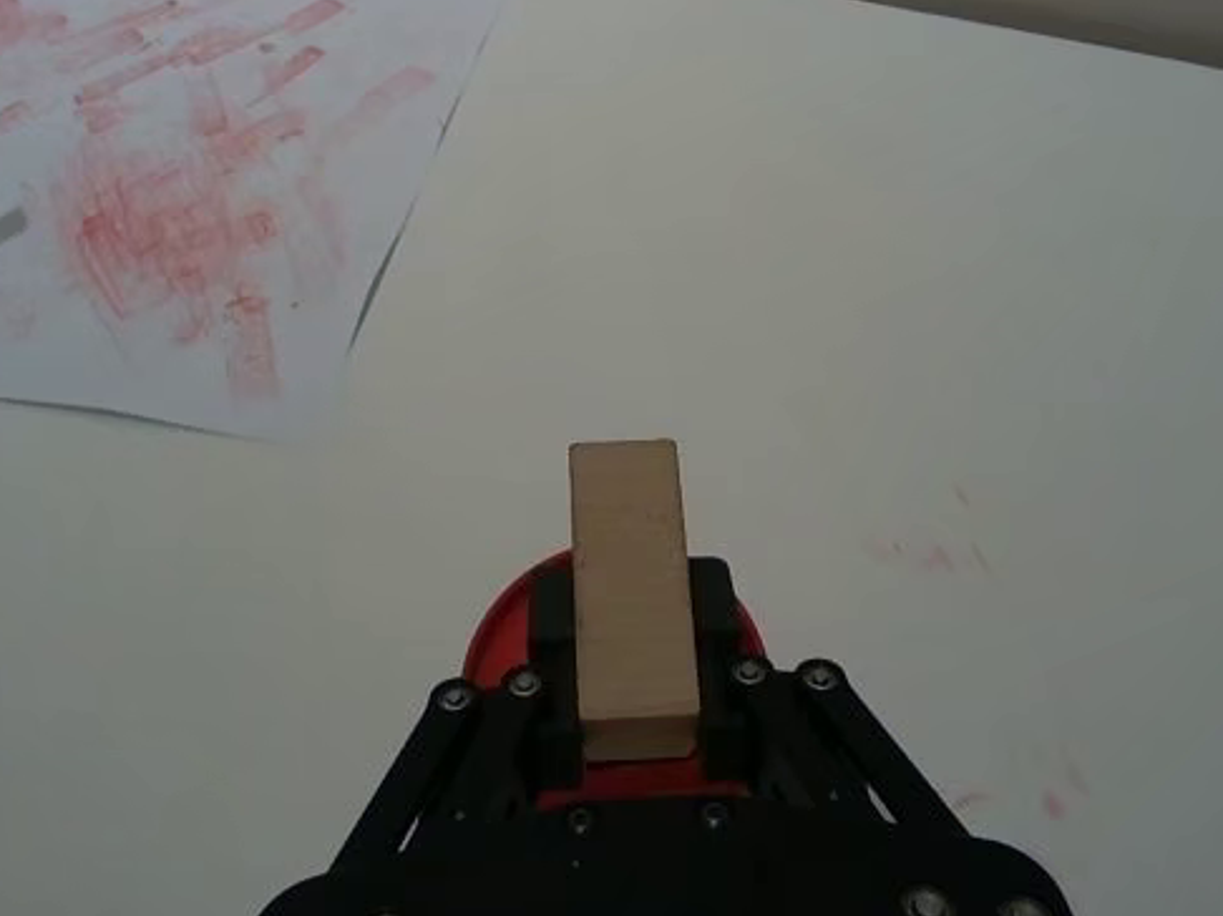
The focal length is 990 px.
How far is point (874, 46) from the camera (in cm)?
30.0
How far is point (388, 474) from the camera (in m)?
0.252
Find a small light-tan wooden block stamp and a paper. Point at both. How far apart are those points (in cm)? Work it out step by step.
Small light-tan wooden block stamp: at (632, 575), depth ≈ 15.6 cm
Paper: at (111, 167), depth ≈ 31.5 cm
Gap in the image plane ≈ 18.7 cm
Depth gap = 31.5 - 15.6 = 15.9 cm
Total distance = √(gap in the image plane² + depth gap²) = √(18.7² + 15.9²) = 24.5 cm
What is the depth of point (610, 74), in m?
0.309
